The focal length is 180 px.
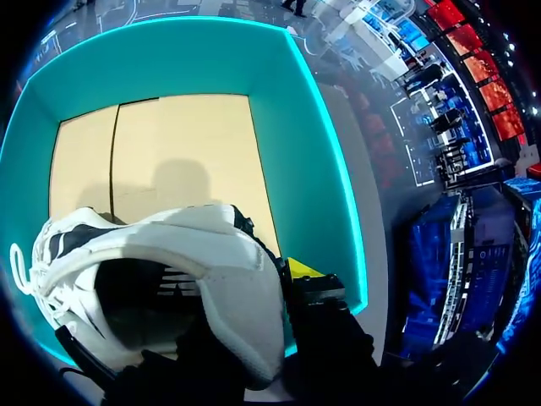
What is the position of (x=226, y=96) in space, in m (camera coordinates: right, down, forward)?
(-0.076, -0.155, 0.244)

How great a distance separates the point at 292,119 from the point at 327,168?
0.067 m

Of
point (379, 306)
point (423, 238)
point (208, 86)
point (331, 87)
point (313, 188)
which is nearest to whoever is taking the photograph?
point (313, 188)

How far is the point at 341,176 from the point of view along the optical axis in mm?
125

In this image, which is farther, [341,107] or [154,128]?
[341,107]

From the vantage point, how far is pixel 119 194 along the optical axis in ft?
0.527

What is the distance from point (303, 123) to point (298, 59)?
7.0 cm

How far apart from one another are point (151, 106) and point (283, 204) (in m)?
0.235

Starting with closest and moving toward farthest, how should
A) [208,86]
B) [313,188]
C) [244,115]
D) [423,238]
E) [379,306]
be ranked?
1. [313,188]
2. [208,86]
3. [244,115]
4. [379,306]
5. [423,238]

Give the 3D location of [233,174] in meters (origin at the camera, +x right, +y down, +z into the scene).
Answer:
(-0.053, -0.027, 0.231)

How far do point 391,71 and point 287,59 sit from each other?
5.154 m

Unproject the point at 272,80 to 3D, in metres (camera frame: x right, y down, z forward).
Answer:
(-0.002, -0.138, 0.185)

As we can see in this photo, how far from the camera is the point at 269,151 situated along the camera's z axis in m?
0.220

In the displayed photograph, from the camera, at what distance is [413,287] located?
132.6cm

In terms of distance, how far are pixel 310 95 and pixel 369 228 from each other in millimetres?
304

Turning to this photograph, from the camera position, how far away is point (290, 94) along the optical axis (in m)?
0.161

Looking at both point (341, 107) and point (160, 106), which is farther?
point (341, 107)

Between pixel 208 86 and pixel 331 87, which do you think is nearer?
pixel 208 86

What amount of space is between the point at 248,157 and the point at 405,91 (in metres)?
5.205

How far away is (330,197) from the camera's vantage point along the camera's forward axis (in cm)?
13.8

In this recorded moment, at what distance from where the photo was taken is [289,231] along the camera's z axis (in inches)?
8.05

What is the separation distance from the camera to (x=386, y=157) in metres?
1.697

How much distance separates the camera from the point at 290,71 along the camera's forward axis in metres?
0.152
